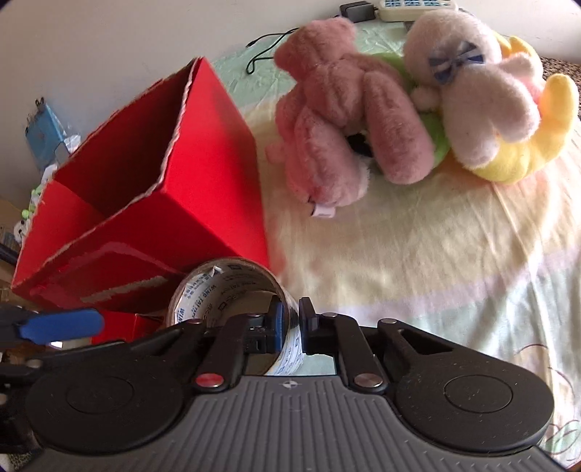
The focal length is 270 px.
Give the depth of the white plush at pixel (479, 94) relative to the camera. approx. 11.5 cm
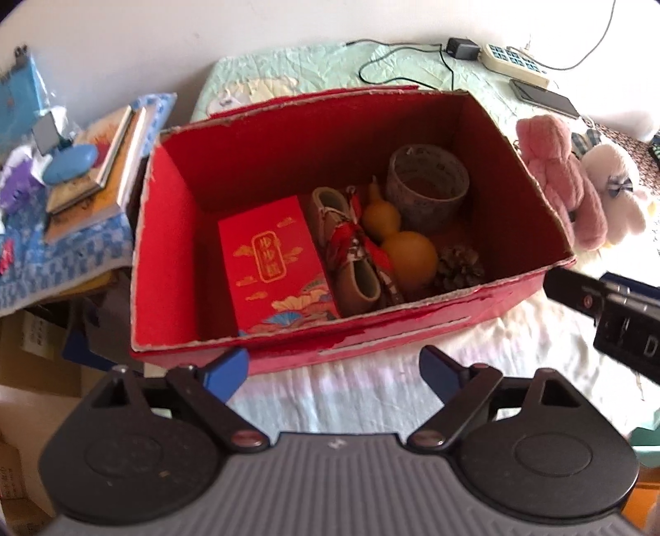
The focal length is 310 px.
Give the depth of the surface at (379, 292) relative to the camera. approx. 23.8 cm
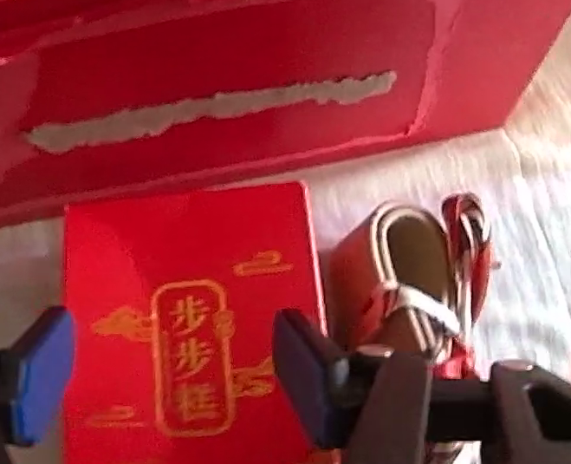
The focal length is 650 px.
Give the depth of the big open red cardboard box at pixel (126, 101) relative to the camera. approx. 17.6 cm
